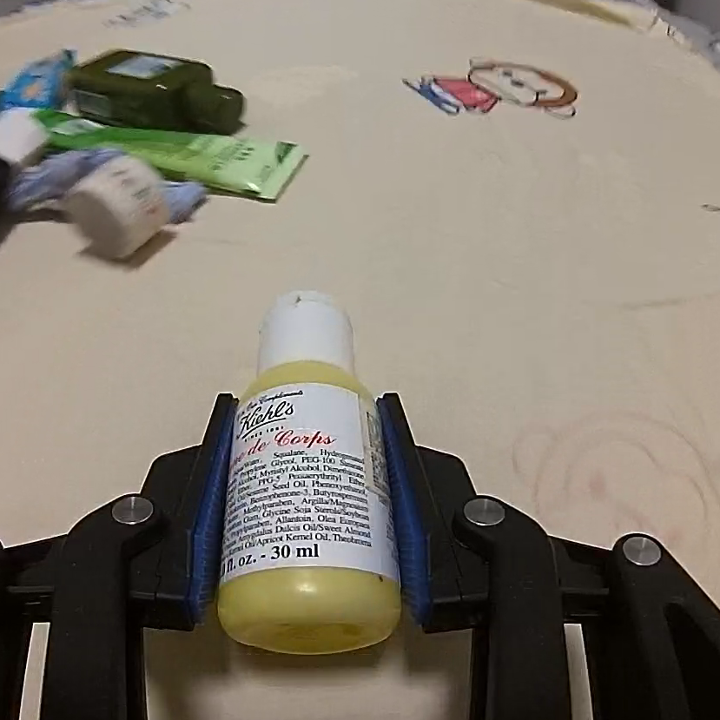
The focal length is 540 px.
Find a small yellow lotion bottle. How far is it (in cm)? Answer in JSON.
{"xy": [308, 510], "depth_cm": 7.9}
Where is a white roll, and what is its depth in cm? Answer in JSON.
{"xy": [122, 210], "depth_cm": 17.6}
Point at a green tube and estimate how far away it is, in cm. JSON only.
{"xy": [182, 149], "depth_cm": 23.3}
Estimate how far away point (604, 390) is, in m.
0.139
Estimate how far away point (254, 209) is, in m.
0.212
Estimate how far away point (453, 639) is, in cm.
9.5
